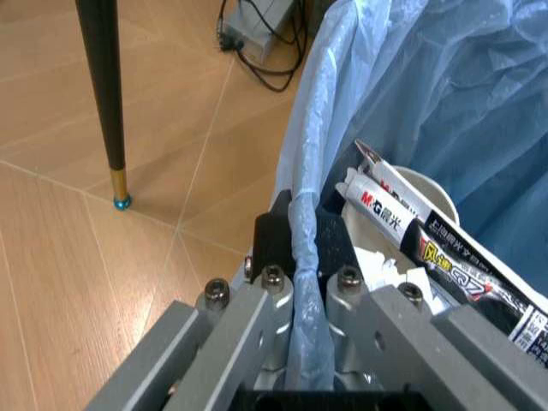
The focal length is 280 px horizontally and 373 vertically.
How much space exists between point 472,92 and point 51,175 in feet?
2.30

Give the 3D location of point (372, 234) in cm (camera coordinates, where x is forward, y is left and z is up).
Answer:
(18.5, -6.7, -1.4)

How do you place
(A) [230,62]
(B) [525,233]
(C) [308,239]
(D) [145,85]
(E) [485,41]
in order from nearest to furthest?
(C) [308,239]
(E) [485,41]
(B) [525,233]
(D) [145,85]
(A) [230,62]

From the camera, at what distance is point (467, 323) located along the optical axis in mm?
73

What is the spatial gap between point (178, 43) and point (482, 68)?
76.4 centimetres

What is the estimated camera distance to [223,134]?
2.269ft

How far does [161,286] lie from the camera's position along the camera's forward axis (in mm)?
538

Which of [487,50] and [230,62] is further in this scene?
[230,62]

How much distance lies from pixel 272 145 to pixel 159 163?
274mm

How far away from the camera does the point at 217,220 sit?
61.0cm

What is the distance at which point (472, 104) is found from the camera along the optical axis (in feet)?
0.61

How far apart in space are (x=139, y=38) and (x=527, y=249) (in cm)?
85.2

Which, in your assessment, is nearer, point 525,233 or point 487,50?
point 487,50

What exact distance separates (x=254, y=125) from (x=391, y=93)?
22.16 inches

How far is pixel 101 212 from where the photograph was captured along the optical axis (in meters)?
0.56

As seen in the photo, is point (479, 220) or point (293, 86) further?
point (293, 86)

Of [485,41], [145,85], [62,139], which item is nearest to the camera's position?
[485,41]

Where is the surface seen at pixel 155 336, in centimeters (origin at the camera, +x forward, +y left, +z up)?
(7.5, 3.2, -2.7)

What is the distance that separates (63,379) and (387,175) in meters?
0.55

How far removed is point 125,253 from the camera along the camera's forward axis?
545 mm

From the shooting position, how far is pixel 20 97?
61.3cm

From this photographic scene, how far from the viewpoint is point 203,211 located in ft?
2.00

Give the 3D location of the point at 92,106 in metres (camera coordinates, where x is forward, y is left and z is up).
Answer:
(0.644, 0.419, 0.176)
